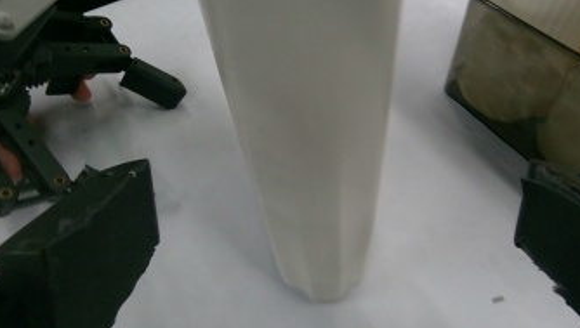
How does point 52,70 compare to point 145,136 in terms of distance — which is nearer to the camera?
point 52,70

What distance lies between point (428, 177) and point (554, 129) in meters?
0.07

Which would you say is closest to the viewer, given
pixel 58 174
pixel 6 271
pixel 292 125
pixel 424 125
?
pixel 6 271

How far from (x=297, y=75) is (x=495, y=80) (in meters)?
0.17

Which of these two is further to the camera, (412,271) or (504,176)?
(504,176)

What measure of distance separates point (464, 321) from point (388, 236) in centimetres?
5.3

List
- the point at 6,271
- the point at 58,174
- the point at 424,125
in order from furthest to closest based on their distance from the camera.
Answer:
1. the point at 424,125
2. the point at 58,174
3. the point at 6,271

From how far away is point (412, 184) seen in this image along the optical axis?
22.1 centimetres

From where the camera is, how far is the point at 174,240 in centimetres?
21.7

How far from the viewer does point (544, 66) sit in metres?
0.18

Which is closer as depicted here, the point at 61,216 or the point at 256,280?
the point at 61,216

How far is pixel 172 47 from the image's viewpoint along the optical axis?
0.32 meters

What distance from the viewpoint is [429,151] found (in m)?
0.23

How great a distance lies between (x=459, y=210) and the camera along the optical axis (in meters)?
0.21

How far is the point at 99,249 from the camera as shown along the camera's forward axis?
0.07 metres

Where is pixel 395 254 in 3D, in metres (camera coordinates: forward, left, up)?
(0.199, -0.055, -0.047)

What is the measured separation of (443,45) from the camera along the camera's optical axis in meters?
0.29

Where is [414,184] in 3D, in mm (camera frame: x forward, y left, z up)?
(221, -73, -12)

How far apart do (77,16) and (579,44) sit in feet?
0.92

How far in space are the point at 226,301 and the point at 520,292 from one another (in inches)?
5.70

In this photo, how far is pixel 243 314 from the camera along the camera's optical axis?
190 mm

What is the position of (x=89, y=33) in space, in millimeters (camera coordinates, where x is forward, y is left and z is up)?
(242, 128, 84)
